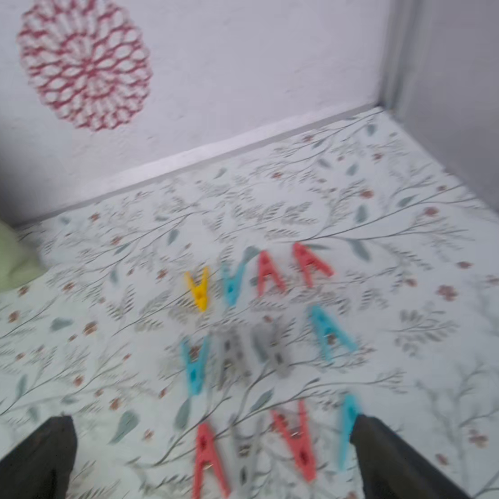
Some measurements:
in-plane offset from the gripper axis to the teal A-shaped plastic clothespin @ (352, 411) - 4.8 inches right; 5.4 inches down
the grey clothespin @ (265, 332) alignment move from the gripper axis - 2.2 inches right; 4.6 inches down
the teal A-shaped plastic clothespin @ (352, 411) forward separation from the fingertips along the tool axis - 4.8 inches
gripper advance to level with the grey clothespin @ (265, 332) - 7.8 inches
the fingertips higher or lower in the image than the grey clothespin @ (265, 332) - lower
